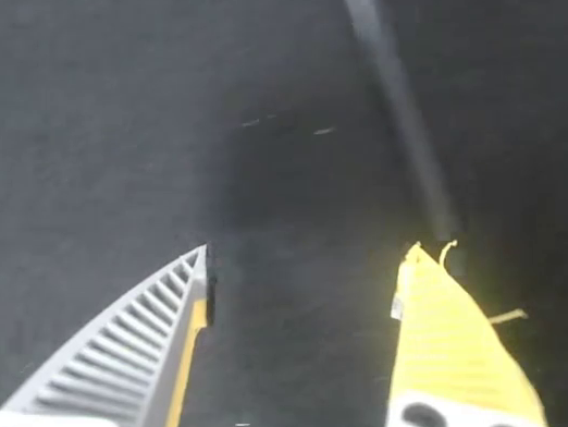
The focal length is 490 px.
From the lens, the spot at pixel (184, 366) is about 10.0 cm away.
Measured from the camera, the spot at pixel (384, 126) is 13.0 cm away.
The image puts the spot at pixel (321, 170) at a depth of 13.3 cm.
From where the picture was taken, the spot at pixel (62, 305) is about 14.0 cm away.
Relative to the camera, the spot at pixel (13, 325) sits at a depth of 14.0 cm.
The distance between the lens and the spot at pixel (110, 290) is 13.9 cm.
